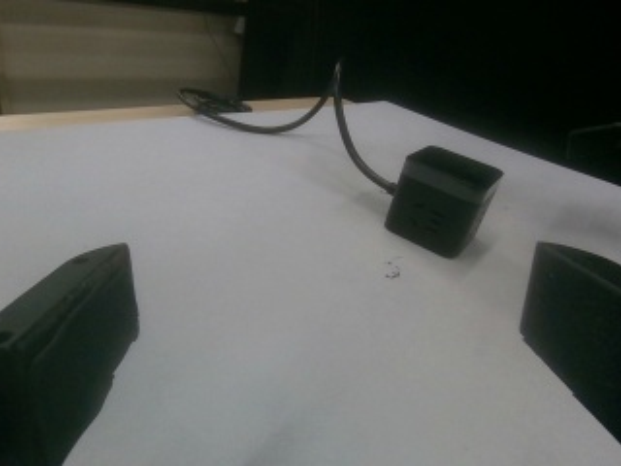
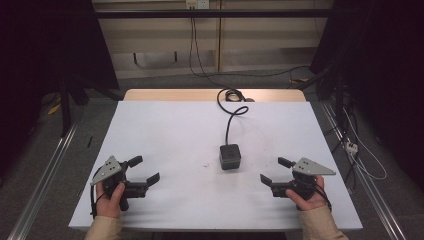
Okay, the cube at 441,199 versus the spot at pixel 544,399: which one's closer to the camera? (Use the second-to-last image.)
The spot at pixel 544,399 is in front.
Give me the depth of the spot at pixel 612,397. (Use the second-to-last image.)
Somewhere near 75 mm.
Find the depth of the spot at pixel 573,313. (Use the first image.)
I'd estimate 83 mm.
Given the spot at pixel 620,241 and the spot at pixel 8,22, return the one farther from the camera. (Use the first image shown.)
The spot at pixel 8,22 is further.
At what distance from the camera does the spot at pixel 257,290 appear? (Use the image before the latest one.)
Its depth is about 230 mm.
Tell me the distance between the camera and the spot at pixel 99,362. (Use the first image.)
I'd say 68 mm.
